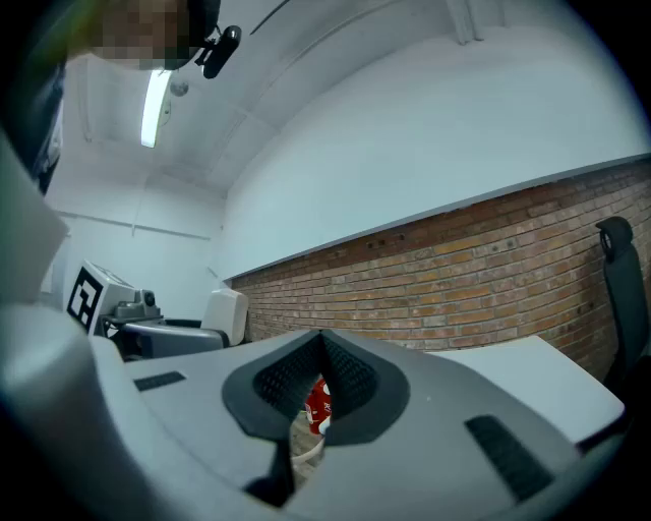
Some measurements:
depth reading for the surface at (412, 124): 64.3 cm
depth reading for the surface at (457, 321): 57.1 cm
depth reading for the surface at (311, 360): 8.7 cm
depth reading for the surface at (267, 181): 155.2 cm
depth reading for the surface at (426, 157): 60.4 cm
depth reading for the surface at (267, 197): 149.4 cm
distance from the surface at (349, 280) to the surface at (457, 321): 63.9 cm
